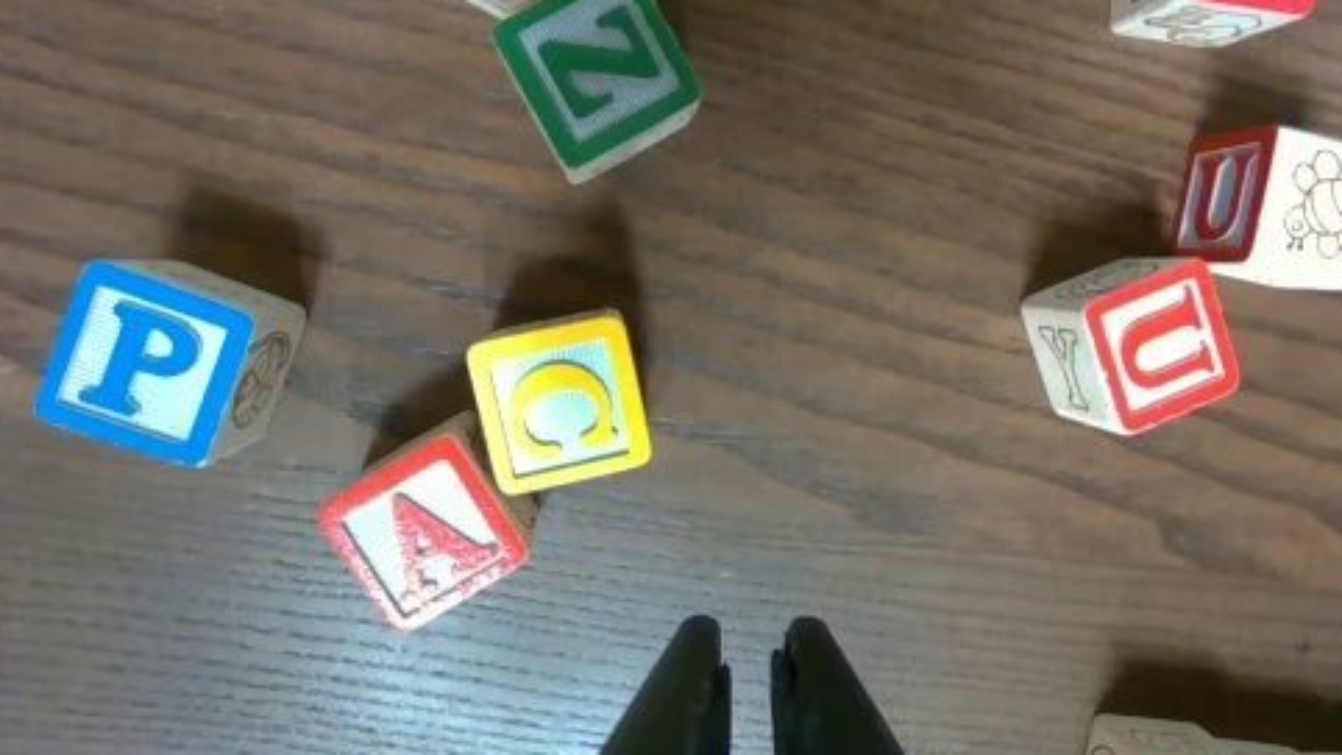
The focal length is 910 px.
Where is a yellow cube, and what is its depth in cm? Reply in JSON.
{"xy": [555, 374], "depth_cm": 17.0}
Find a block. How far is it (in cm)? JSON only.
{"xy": [176, 338], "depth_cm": 15.9}
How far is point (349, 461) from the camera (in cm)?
19.5
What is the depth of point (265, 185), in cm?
18.8
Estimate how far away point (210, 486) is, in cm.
19.1
